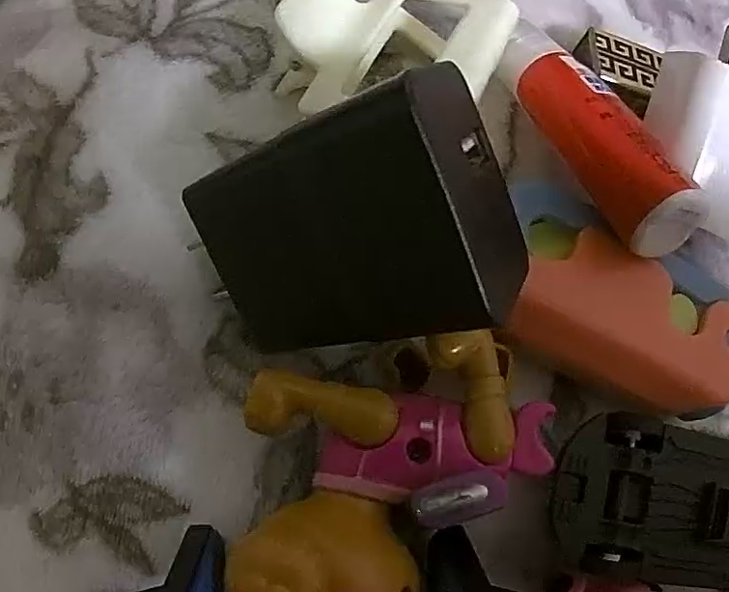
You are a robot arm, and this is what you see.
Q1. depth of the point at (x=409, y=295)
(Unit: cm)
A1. 9.5 centimetres, roughly.

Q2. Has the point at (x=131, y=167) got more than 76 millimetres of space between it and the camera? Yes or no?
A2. Yes

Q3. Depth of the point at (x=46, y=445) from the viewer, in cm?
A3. Depth: 11.6 centimetres.

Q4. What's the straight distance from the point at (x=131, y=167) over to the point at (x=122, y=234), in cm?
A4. Looks like 1.8 centimetres.

